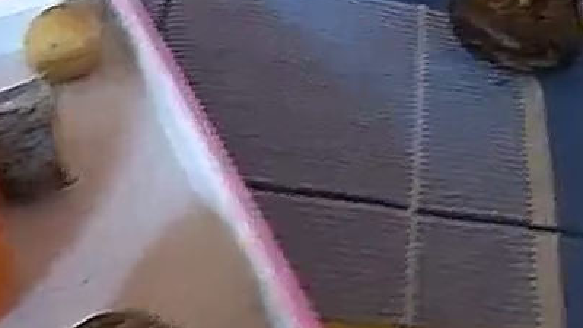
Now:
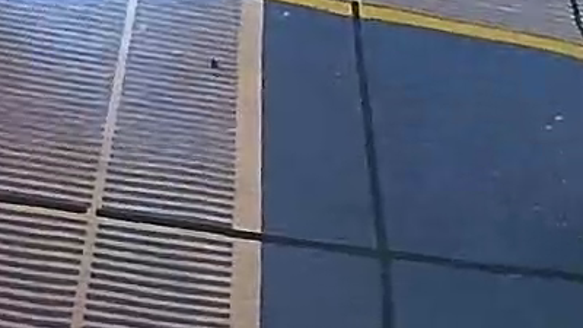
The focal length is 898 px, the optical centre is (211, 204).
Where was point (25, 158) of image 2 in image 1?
[345, 163]
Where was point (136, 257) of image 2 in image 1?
[453, 248]
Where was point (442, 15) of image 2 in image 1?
out of view
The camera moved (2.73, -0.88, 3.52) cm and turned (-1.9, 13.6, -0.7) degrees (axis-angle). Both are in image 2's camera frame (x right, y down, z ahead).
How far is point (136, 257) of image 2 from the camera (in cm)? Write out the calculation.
Match in image 1: (453, 248)
Lens distortion: too large to triangulate
Estimated depth ~ 22.7 cm
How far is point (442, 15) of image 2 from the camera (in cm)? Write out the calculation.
Match in image 1: out of view, so can't triangulate
Estimated depth ~ 31.8 cm
